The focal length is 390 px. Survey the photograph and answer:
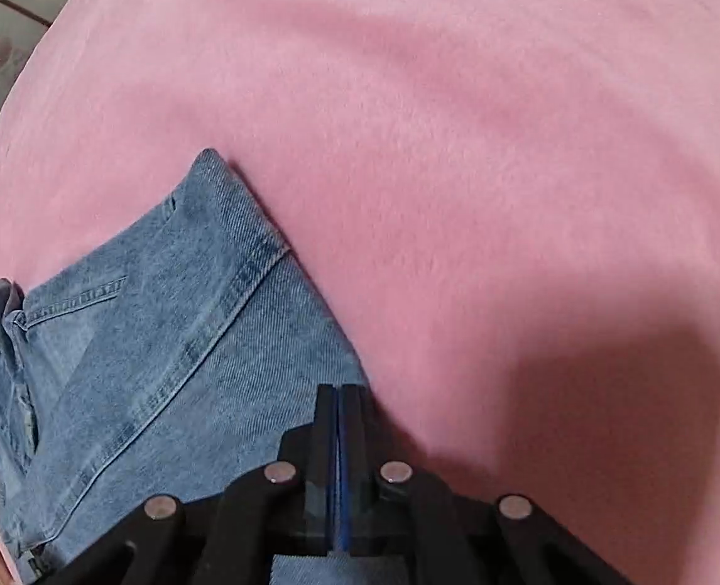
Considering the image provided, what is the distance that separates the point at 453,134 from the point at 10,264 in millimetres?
426

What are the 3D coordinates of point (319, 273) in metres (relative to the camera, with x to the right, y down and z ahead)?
(-0.012, -0.006, 0.116)

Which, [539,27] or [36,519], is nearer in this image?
[539,27]

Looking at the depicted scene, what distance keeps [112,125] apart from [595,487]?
0.304m

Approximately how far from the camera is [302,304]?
0.117 m

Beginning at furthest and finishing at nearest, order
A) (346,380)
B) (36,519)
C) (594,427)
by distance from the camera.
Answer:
(36,519)
(346,380)
(594,427)

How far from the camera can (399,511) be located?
70mm

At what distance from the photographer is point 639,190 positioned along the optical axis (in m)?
0.080

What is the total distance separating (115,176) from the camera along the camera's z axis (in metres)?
0.186

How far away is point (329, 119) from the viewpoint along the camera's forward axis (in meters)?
0.122

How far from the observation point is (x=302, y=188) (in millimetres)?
123

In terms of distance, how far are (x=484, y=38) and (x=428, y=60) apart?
0.069 feet

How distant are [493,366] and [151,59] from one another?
26.7cm

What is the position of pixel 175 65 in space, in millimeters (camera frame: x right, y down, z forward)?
(-105, -133, 178)

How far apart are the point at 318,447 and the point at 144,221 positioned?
5.25 inches

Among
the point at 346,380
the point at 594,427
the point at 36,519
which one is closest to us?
the point at 594,427

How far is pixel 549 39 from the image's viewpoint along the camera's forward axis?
93mm

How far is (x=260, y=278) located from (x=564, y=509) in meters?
0.114

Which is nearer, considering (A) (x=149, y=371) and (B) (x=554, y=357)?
(B) (x=554, y=357)

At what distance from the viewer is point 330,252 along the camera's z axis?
0.378 feet

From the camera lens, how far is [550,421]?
0.084m

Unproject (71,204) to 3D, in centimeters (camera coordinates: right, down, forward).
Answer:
(-20.2, -6.3, 21.2)
